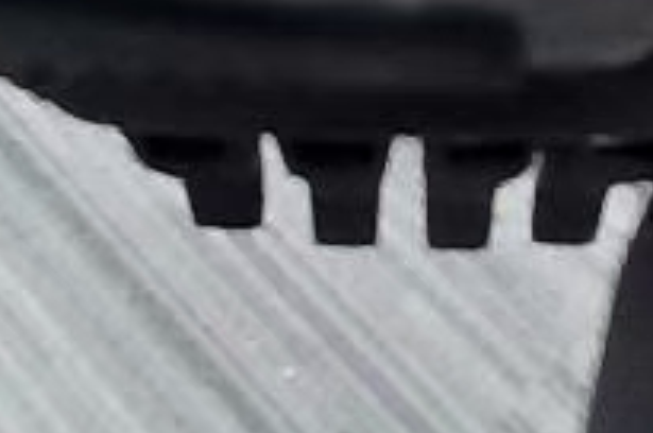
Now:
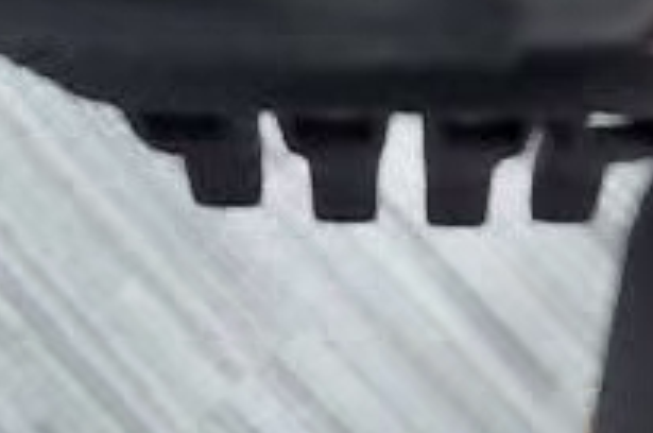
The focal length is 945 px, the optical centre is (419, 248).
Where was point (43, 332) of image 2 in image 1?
[341, 350]
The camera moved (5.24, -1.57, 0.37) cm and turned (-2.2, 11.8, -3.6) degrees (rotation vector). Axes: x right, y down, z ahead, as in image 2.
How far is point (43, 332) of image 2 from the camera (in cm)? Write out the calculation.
Match in image 1: (341, 350)
Lens distortion: small
Without the rotation = (341, 350) rotated by (2.2, -11.8, 3.6) degrees = (134, 305)
Disparity in x = 134 − 43 = 91 px
Pixels from centre = 134 − 419 = -285 px
Depth = (focal length × move right − pixels from centre × move ahead) ÷ disparity = (945 × 5.24 − (-285) × 0.37) ÷ 91 = (4951.8 − (-105.45)) ÷ 91 = 5057.25 ÷ 91 = 55.6 cm
